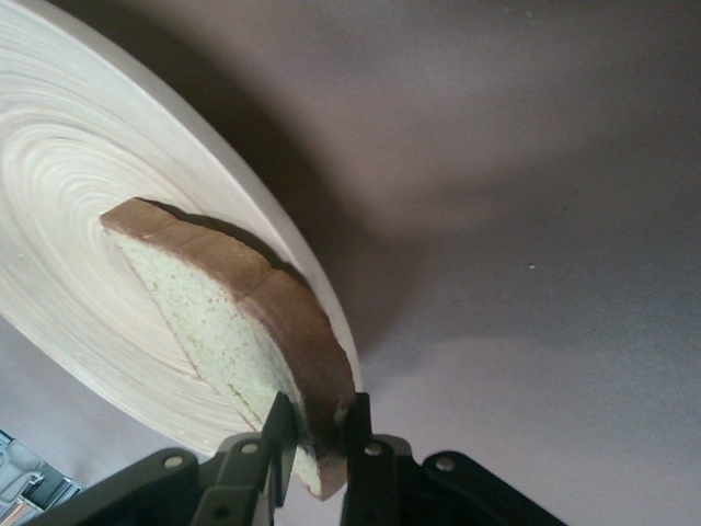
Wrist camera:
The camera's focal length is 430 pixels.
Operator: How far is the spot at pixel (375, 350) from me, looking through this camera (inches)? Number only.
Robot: 8.6
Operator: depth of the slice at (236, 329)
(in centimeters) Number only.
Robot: 14.8
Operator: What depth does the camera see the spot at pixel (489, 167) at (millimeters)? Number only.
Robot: 137
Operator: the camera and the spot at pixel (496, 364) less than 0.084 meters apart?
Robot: Nope.
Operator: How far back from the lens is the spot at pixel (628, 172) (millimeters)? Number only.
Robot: 121
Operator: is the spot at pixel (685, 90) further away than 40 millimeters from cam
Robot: Yep.
